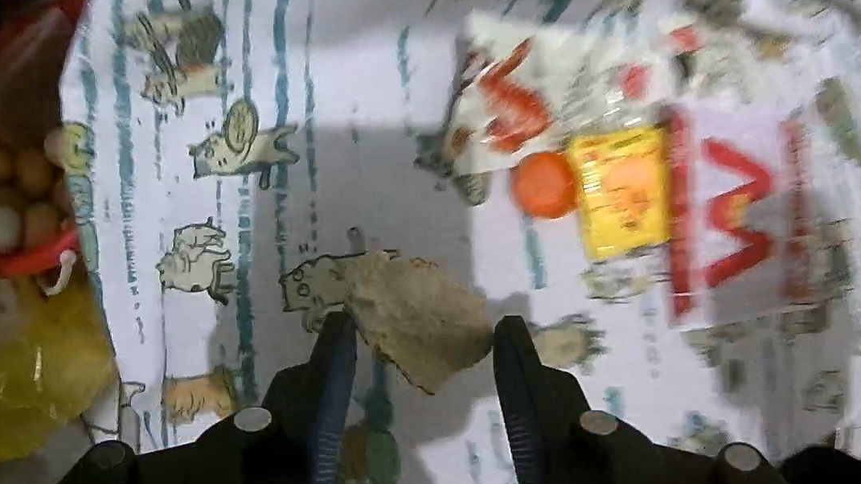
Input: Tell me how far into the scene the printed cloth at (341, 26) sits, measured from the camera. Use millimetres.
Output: 211 mm or so.
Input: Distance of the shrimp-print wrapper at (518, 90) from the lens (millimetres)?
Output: The shrimp-print wrapper at (518, 90) sits about 217 mm away.
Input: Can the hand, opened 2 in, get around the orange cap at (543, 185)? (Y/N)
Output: Y
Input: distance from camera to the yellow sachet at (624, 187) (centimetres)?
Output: 22.3 cm from the camera.
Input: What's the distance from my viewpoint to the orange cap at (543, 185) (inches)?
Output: 8.8 in, roughly.
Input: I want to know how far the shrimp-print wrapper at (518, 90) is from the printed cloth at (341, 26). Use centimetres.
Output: It comes to 8.5 cm.
